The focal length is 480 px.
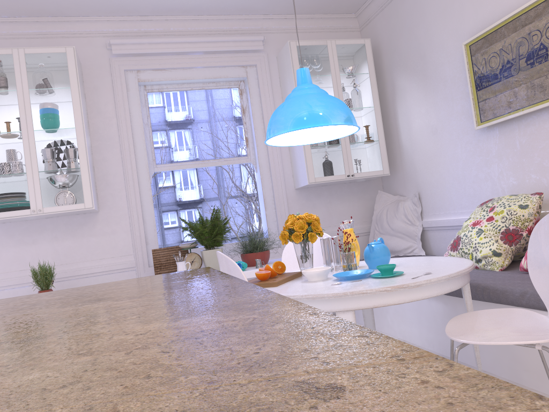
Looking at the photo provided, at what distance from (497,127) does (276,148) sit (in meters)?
2.00

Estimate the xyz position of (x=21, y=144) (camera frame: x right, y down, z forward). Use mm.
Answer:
(-1930, -469, 3629)

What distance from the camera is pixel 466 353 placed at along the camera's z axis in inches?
106

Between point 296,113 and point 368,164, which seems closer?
point 296,113

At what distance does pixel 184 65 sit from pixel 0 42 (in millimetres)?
1528

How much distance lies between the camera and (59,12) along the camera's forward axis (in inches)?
157

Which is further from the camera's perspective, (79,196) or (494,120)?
(79,196)

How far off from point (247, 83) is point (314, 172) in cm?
113

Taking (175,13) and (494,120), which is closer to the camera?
(494,120)

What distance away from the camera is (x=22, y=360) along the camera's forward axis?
1.38ft

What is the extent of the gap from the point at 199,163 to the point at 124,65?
3.59 ft

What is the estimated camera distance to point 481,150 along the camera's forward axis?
3432mm

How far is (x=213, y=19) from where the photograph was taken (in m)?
4.45

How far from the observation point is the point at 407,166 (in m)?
4.38

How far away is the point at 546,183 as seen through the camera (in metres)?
2.92

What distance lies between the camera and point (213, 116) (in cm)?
459

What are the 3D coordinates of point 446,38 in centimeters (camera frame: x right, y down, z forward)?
(132, -128, 364)

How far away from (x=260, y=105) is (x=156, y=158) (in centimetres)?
112

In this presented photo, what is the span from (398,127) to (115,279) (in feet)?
9.52

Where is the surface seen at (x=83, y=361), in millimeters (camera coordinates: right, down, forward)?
(-154, 126, 384)

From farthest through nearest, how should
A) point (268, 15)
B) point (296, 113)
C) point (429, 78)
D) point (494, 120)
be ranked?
point (268, 15) > point (429, 78) > point (494, 120) > point (296, 113)

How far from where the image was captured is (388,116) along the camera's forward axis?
4588mm

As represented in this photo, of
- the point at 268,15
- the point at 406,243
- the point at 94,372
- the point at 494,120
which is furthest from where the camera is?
the point at 268,15
